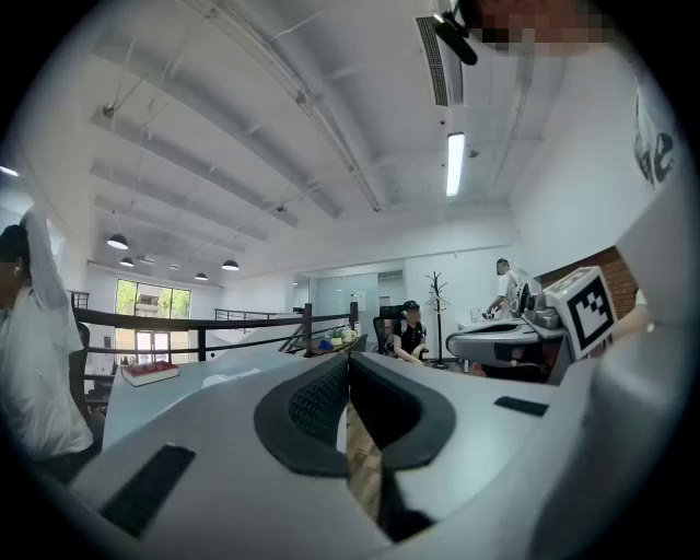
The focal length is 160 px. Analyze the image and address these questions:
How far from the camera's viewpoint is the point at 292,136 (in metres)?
2.089

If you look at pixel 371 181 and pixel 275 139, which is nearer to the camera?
pixel 275 139

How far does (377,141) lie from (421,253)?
92.49 inches

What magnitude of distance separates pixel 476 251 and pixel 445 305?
1329mm

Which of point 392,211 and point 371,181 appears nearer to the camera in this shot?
point 371,181

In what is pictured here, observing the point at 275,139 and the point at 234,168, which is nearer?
the point at 275,139

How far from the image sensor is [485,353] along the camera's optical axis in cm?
13.5

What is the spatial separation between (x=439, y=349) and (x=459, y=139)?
11.196 ft

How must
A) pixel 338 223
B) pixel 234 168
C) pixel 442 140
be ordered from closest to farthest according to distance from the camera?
pixel 442 140 → pixel 234 168 → pixel 338 223

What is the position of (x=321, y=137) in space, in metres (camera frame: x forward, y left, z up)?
(2.153, 0.443, 2.231)

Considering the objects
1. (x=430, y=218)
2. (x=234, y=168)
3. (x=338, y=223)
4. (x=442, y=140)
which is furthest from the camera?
(x=338, y=223)

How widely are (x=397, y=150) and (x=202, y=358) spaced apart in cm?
367.8

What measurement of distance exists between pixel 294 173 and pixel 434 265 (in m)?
3.438

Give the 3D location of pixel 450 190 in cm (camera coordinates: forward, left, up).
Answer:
(233.5, -169.7, 144.7)

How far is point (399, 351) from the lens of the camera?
1656 millimetres

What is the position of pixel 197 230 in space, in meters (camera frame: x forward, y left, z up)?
(4.123, 4.888, 1.512)

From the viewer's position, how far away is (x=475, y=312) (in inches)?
106.37

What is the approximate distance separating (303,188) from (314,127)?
1.381 m

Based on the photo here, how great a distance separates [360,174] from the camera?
2.682 metres

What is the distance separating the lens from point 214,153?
2113 mm

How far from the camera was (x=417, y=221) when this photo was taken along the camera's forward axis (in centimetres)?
358.7

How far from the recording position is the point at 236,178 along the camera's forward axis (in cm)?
289.3

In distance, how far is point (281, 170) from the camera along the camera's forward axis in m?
2.624
